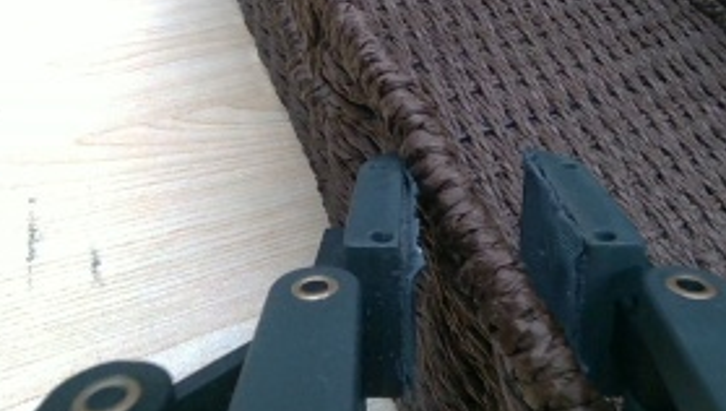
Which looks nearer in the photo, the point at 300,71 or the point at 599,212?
the point at 599,212

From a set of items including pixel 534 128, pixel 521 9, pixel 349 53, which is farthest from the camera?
pixel 521 9

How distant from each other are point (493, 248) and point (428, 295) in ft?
0.098

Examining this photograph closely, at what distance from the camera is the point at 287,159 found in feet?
0.798

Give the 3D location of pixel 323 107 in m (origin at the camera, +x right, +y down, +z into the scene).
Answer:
(-0.012, -0.031, 0.178)

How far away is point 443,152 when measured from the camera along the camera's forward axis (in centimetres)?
9.4

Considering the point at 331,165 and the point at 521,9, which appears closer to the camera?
the point at 331,165

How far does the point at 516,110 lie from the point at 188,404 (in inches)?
8.29

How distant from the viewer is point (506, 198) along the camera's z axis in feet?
0.729

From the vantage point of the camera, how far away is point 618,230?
7.7 centimetres

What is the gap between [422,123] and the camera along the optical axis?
0.097 m

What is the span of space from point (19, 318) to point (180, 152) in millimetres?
84

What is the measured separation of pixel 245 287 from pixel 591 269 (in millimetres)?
152

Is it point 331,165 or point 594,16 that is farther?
point 594,16

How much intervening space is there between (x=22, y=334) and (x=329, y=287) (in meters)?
0.166

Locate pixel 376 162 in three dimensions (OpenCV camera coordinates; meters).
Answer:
(0.003, -0.008, 0.100)

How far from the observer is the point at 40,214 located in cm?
22.5

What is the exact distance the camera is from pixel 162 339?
0.196 metres

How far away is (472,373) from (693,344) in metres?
0.039

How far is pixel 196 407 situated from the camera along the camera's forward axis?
69 mm

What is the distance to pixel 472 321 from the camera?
0.087m

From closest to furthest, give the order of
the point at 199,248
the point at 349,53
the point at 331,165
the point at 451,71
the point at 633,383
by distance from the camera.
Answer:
the point at 633,383
the point at 349,53
the point at 331,165
the point at 199,248
the point at 451,71

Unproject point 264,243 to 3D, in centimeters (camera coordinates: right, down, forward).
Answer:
(-3.7, 1.4, 21.9)
